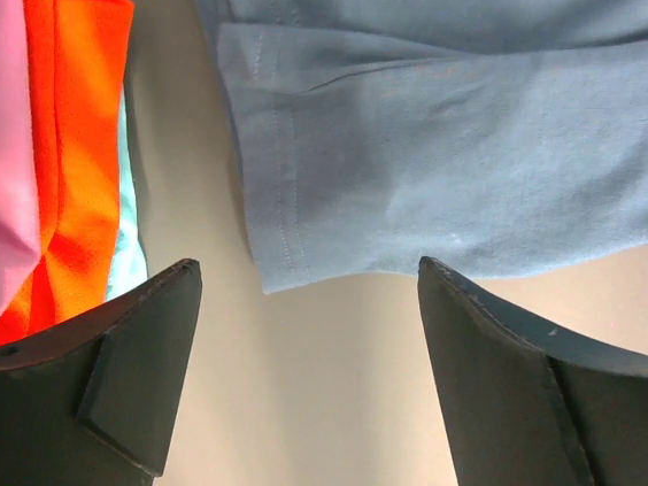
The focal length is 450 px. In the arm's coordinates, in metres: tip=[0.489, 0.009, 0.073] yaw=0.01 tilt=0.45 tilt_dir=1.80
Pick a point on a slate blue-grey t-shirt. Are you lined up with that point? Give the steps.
Slate blue-grey t-shirt: pixel (448, 164)
Where the gripper would land: (320, 209)
Offset right in the picture ≈ 0.050 m
Offset up in the picture ≈ 0.022 m
Picture right, in the arm's axes = (cos(yaw), sin(yaw)) = (cos(0.01), sin(0.01)) = (1.000, 0.010)
Picture up, in the arm's axes = (-sin(yaw), cos(yaw)) = (-0.010, 1.000)
Move = offset right · picture right + offset up · picture up = 0.050 · (1.000, 0.010) + 0.022 · (-0.010, 1.000) = (0.050, 0.022) m
Target = tip + move = (0.489, 0.009) + (0.050, 0.022) = (0.539, 0.031) m
Distance to move = √(0.050² + 0.022²) = 0.055 m
Lined up (within 0.02 m)? 0.055 ≥ 0.02, so no
